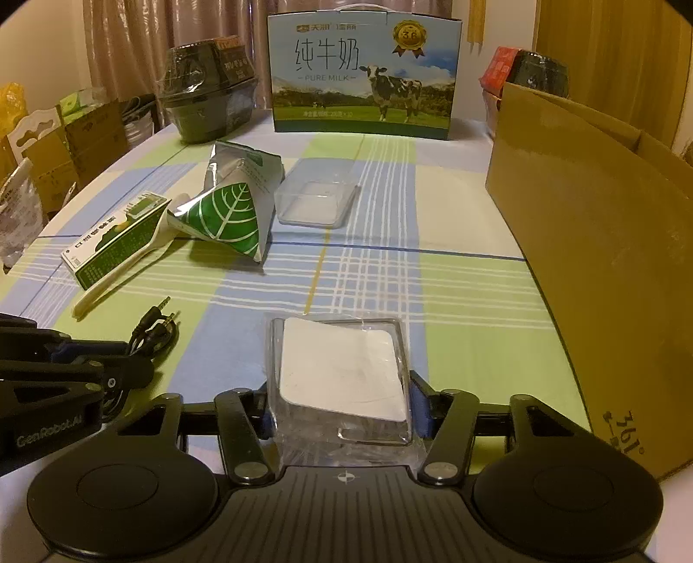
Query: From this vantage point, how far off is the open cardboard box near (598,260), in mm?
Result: 143 mm
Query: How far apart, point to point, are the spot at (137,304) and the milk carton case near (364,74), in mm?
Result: 409 mm
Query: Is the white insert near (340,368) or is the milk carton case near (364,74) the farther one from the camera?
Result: The milk carton case
